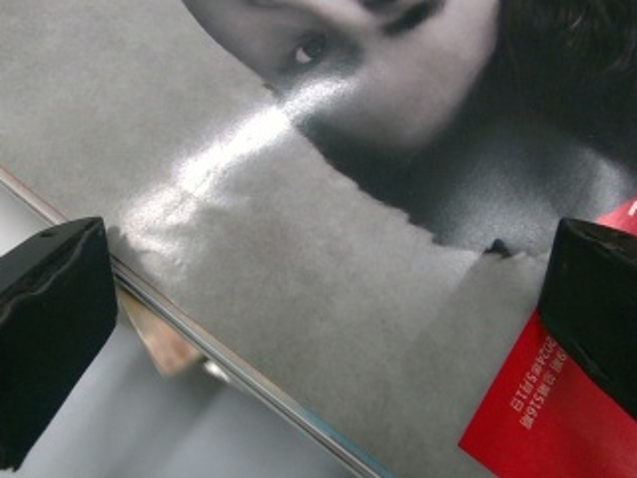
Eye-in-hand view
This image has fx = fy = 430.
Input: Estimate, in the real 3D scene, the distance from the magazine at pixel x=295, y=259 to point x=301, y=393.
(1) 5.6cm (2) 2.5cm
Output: (2) 2.5cm
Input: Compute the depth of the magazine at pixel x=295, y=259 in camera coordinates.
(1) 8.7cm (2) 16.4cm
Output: (1) 8.7cm
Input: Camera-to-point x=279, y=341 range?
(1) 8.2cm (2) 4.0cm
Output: (1) 8.2cm
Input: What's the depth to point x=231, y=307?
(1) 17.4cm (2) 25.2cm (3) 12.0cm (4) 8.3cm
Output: (4) 8.3cm
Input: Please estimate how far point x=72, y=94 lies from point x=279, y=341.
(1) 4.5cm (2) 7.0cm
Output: (2) 7.0cm
